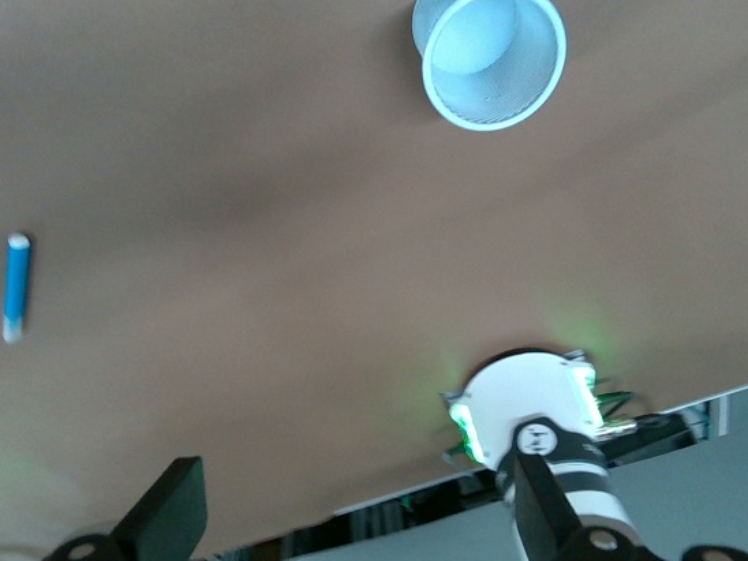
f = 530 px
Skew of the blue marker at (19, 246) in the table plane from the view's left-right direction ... 64 degrees
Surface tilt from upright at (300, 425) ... 90 degrees
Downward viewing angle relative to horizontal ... 50 degrees
